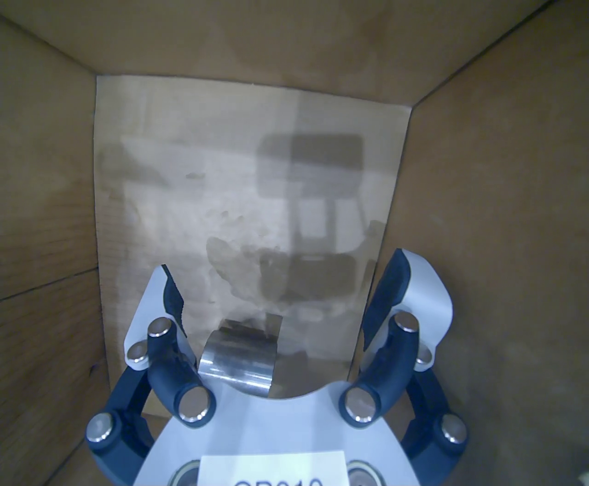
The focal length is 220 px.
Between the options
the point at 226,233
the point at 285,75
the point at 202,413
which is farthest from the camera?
the point at 226,233

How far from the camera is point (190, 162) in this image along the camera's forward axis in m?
0.158

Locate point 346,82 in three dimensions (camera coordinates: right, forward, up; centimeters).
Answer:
(3.8, 13.4, 10.3)

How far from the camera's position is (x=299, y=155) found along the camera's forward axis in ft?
0.512

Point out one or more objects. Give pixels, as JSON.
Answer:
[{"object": "shiny metal cylinder", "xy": [239, 361]}]

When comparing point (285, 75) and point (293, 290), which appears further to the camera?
point (293, 290)

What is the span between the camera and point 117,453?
0.058 metres

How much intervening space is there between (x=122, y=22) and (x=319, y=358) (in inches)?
10.02

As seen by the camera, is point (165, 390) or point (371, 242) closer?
point (165, 390)

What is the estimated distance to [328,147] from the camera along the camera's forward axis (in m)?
0.154

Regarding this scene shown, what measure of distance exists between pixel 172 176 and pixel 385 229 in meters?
0.163

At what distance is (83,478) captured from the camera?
0.480 feet

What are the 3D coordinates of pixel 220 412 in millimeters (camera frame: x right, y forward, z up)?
(-17, 56, -42)

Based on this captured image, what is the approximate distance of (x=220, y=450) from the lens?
4.9 centimetres

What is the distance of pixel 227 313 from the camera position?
0.183 meters

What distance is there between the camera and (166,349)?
0.243 feet

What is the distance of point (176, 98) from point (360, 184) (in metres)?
0.143

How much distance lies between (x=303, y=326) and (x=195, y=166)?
149mm
